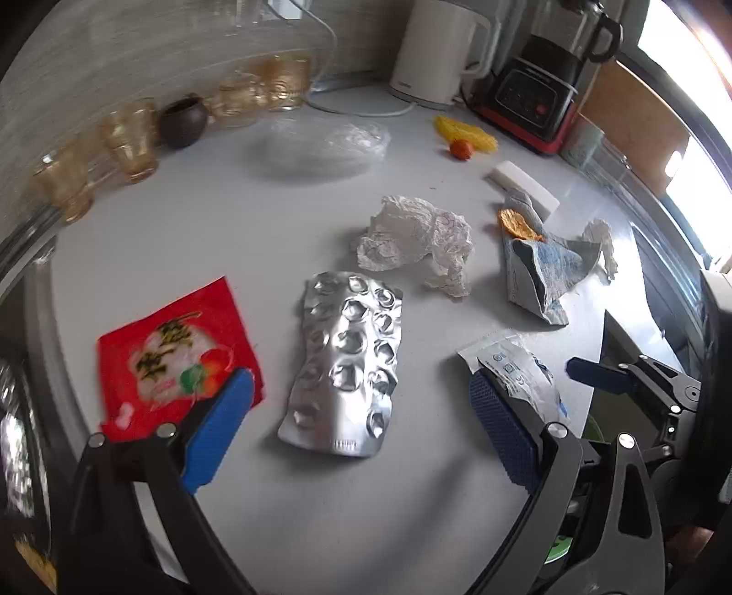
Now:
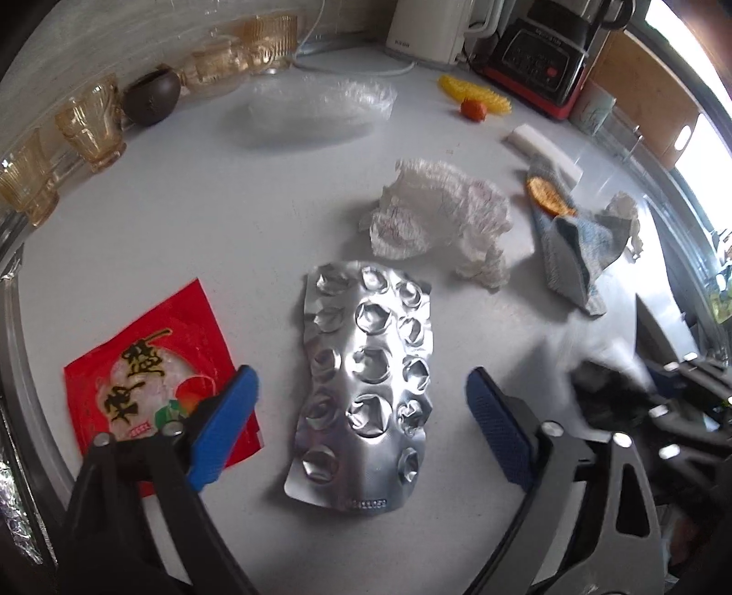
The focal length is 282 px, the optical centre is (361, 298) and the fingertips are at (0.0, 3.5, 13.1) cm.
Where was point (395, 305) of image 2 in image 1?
[373, 304]
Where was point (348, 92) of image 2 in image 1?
[349, 136]
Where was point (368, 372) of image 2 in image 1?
[348, 347]
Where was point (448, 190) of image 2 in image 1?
[419, 219]
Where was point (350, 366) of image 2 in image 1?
[334, 343]
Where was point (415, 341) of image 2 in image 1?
[386, 331]
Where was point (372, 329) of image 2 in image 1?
[353, 318]
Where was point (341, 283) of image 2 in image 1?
[333, 286]
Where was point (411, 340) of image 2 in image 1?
[383, 330]
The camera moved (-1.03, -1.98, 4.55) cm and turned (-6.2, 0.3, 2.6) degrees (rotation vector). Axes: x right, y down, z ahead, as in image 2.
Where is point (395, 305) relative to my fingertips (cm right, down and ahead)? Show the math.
In image 1: (373, 304)
Lens distortion: small
Without the rotation = (373, 304) rotated by (6.2, -0.3, -2.6) degrees = (371, 273)
Parallax in y = 273 - 305 = -32 px
Pixels from centre = 273 - 298 = -25 px
Depth = (focal length × move down - pixels from centre × move ahead) / parallax = (282 × (-1.98) - (-25) × 4.55) / (-32) = (-558.36 - (-113.75)) / (-32) = -444.61 / (-32) = 13.9 cm
Right of the camera = (x - centre x) × depth / focal length = (395 - 361) × 13.9 / 282 = 1.7 cm
Down from the camera = (y - centre y) × depth / focal length = (305 - 298) × 13.9 / 282 = 0.3 cm
Offset = (right, down, depth) - fingertips = (1.7, 0.3, 13.9) - (0.0, 3.5, 13.1) = (1.7, -3.2, 0.8) cm
Between the fingers? no
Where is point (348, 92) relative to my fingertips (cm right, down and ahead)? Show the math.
In image 1: (349, 136)
Lens distortion: significant, but it mostly cancels in the depth
Without the rotation = (349, 136) rotated by (6.2, -0.3, -2.6) degrees = (338, 93)
Parallax in x = 338 - 348 = -10 px
Pixels from centre = 338 - 361 = -23 px
Depth = (focal length × move right - pixels from centre × move ahead) / parallax = (282 × (-1.03) - (-23) × 4.55) / (-10) = (-290.46 - (-104.65)) / (-10) = -185.81 / (-10) = 18.6 cm
Right of the camera ≈ -1.1 cm
Down from the camera ≈ -16.9 cm
Offset = (right, down, depth) - fingertips = (-1.1, -16.9, 18.6) - (0.0, 3.5, 13.1) = (-1.1, -20.4, 5.5) cm
Between the fingers? no
